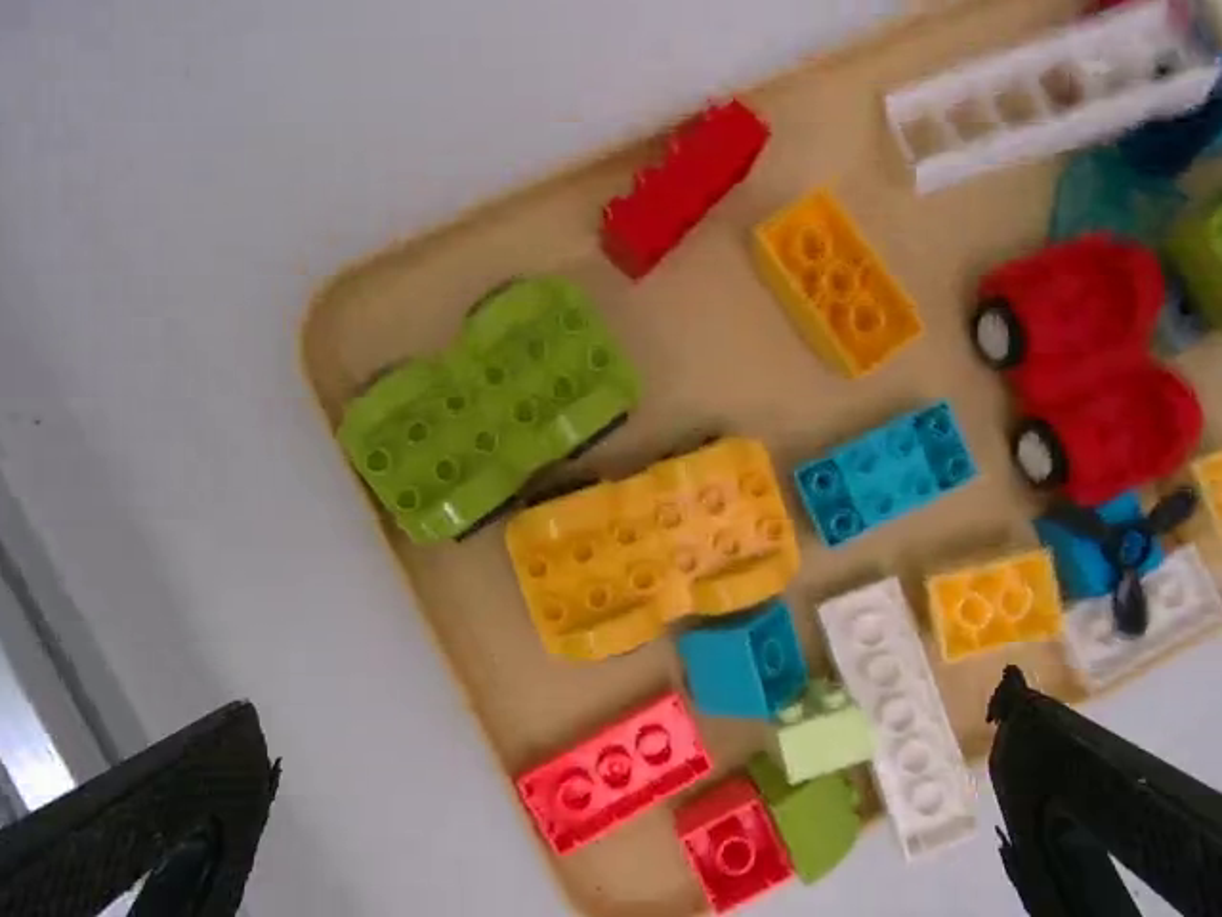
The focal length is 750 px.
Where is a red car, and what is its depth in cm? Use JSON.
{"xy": [1089, 365], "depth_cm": 27.2}
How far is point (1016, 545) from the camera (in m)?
0.293
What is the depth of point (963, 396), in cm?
29.2
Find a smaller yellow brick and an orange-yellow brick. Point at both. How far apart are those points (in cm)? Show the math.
Smaller yellow brick: at (993, 604), depth ≈ 27.0 cm
Orange-yellow brick: at (839, 285), depth ≈ 27.1 cm
Difference in the image plane ≈ 12.9 cm
Depth difference = 27.1 - 27.0 = 0.1 cm
Distance = sqrt(difference in the image plane^2 + depth difference^2) = sqrt(12.9^2 + 0.1^2) = 12.9 cm
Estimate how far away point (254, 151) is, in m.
0.273
